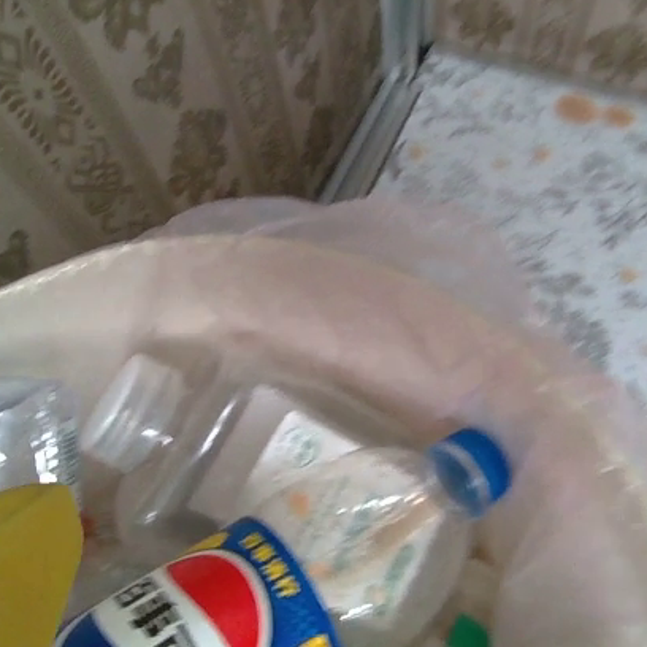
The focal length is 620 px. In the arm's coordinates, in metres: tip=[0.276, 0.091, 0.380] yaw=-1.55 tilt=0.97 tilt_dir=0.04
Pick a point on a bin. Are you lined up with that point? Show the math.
Bin: pixel (593, 590)
Spot straight below the gripper: (388, 583)
Error right in the picture ≈ 0.061 m
Error up in the picture ≈ -0.007 m
Picture right, in the arm's axes = (cos(yaw), sin(yaw)) = (cos(-1.55), sin(-1.55)) = (0.021, -1.000)
Picture up, in the arm's axes = (-sin(yaw), cos(yaw)) = (1.000, 0.021)
Move = error right × picture right + error up × picture up = 0.061 × (0.021, -1.000) + (-0.007) × (1.000, 0.021) = (-0.006, -0.061) m
New position = tip + move = (0.276, 0.091) + (-0.006, -0.061) = (0.270, 0.030) m
Distance to move = √((-0.006)² + (-0.061)²) = 0.061 m
Lined up (within 0.02 m)? 0.061 ≥ 0.02, so no
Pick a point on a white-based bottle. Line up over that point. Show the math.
White-based bottle: pixel (344, 563)
Spot straight below the gripper: (388, 583)
Error right in the picture ≈ -0.016 m
Error up in the picture ≈ 0.006 m
Picture right, in the arm's axes = (cos(yaw), sin(yaw)) = (cos(-1.55), sin(-1.55)) = (0.021, -1.000)
Picture up, in the arm's axes = (-sin(yaw), cos(yaw)) = (1.000, 0.021)
Move = error right × picture right + error up × picture up = -0.016 × (0.021, -1.000) + 0.006 × (1.000, 0.021) = (0.006, 0.016) m
New position = tip + move = (0.276, 0.091) + (0.006, 0.016) = (0.282, 0.107) m
Distance to move = √(0.006² + 0.016²) = 0.017 m
Lined up already (within 0.02 m)? 0.017 < 0.02, so yes
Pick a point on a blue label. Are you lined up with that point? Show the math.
Blue label: pixel (238, 600)
Spot straight below the gripper: (388, 583)
Error right in the picture ≈ -0.039 m
Error up in the picture ≈ -0.009 m
Picture right, in the arm's axes = (cos(yaw), sin(yaw)) = (cos(-1.55), sin(-1.55)) = (0.021, -1.000)
Picture up, in the arm's axes = (-sin(yaw), cos(yaw)) = (1.000, 0.021)
Move = error right × picture right + error up × picture up = -0.039 × (0.021, -1.000) + (-0.009) × (1.000, 0.021) = (-0.010, 0.039) m
New position = tip + move = (0.276, 0.091) + (-0.010, 0.039) = (0.266, 0.130) m
Distance to move = √((-0.010)² + 0.039²) = 0.040 m
Lined up (within 0.02 m)? 0.040 ≥ 0.02, so no
